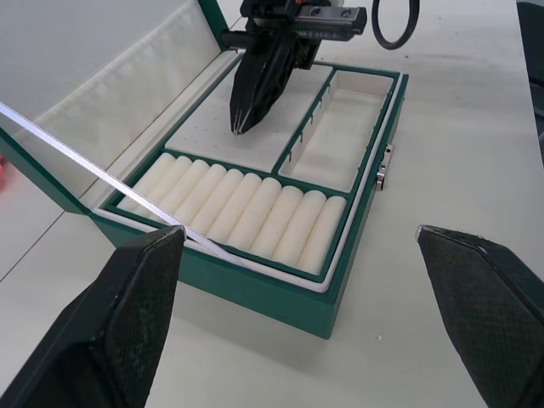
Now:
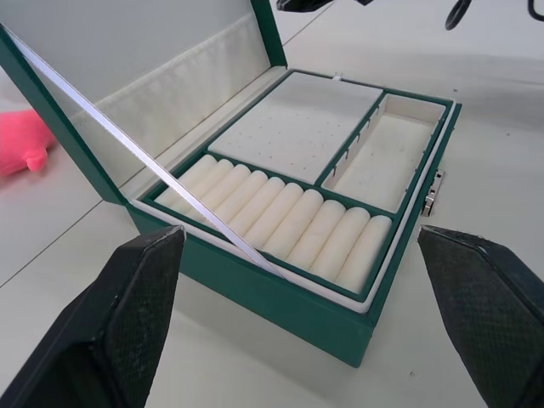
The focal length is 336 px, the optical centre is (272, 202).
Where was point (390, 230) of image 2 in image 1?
[345, 210]
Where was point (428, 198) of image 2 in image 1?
[379, 174]
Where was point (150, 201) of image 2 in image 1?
[112, 207]
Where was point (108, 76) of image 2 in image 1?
[49, 87]
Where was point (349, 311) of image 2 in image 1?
[310, 292]
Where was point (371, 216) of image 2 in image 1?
[327, 197]
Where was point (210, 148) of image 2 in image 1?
[167, 145]
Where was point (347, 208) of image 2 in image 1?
[304, 192]
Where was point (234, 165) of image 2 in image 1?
[192, 161]
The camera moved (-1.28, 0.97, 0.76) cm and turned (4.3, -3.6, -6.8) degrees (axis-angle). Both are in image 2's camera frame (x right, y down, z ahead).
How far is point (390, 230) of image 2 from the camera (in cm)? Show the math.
In image 1: (345, 210)
Lens distortion: small
Without the rotation = (345, 210) rotated by (-4.3, 3.6, 6.8) degrees = (365, 246)
Parallax in x = 365 − 390 = -25 px
Pixels from centre = 365 − 272 = 93 px
Depth = (focal length × move right − pixels from centre × move ahead) / parallax = (336 × (-1.28) − 93 × 0.76) / (-25) = (-430.08 − 70.68) / (-25) = -500.76 / (-25) = 20.0 cm
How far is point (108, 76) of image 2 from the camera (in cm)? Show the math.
In image 1: (49, 87)
Lens distortion: small
Without the rotation = (49, 87) rotated by (-4.3, 3.6, 6.8) degrees = (96, 95)
Parallax in y = 95 − 76 = 19 px
Pixels from centre = 95 − 202 = -107 px
Depth = (focal length × move down − pixels from centre × move ahead) / parallax = (336 × 0.97 − (-107) × 0.76) / 19 = (325.92 − (-81.32)) / 19 = 407.24 / 19 = 21.4 cm
